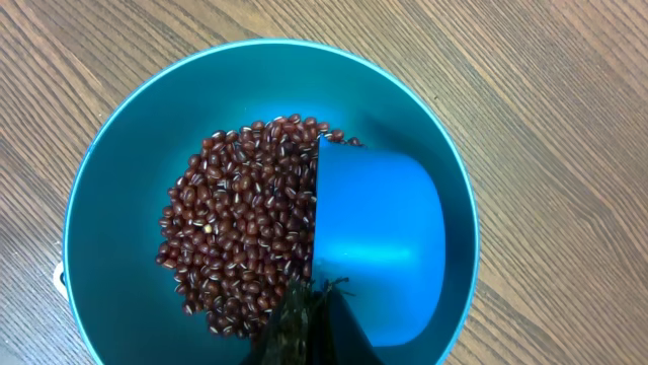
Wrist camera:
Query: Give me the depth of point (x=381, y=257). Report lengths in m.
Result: 0.106 m.
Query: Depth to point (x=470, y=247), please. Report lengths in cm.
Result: 13.6 cm.
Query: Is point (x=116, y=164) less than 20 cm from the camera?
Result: Yes.
